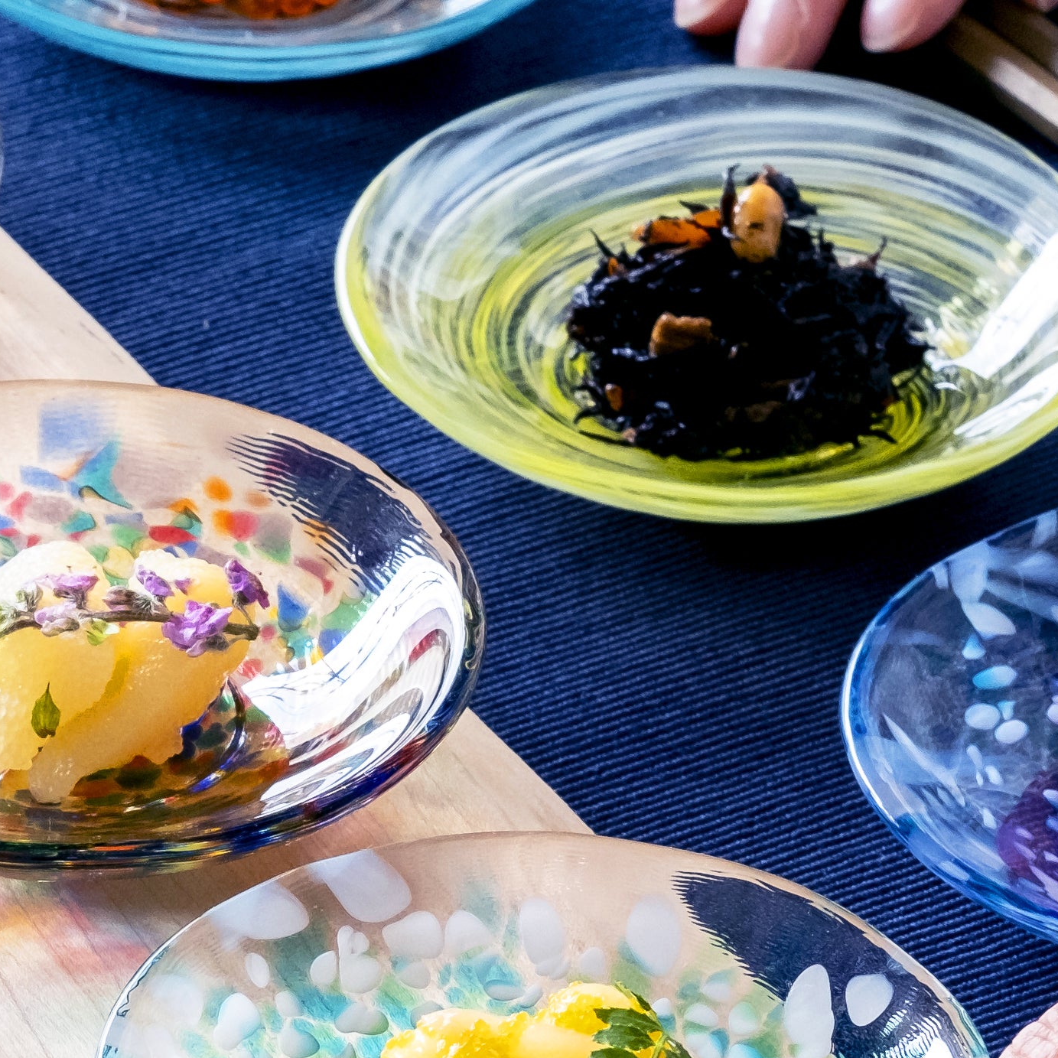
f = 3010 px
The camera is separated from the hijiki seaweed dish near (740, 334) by 442 millimetres.
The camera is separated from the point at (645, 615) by 436 millimetres.
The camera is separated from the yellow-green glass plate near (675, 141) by 498 millimetres.
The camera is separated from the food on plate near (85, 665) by 352 millimetres.
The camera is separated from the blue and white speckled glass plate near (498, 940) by 338 millimetres.
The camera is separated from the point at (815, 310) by 443 millimetres.
